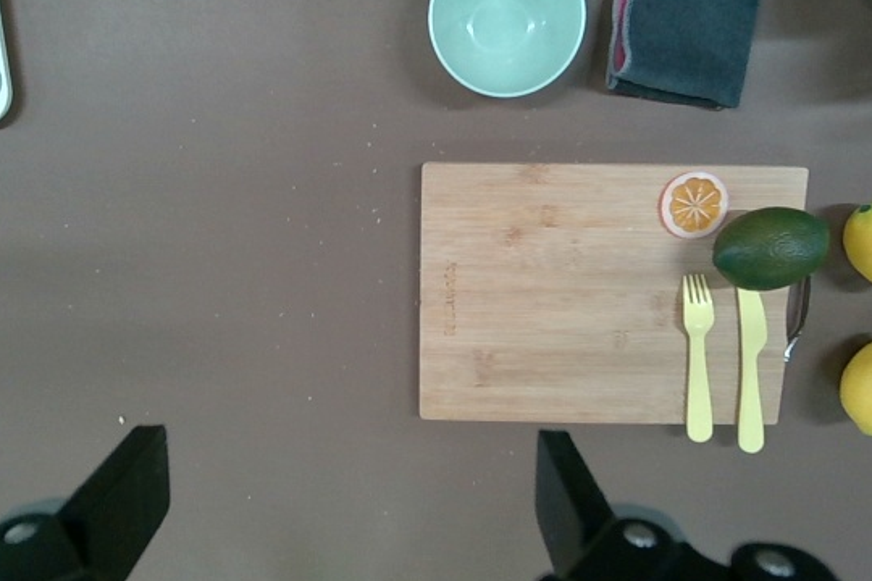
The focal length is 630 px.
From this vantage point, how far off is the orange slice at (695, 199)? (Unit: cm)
~52.9 cm
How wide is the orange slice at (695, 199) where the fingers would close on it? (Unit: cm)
~5.6 cm
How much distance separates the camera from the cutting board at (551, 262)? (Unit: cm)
~54.8 cm
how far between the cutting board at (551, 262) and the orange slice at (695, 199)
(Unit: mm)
~132 mm
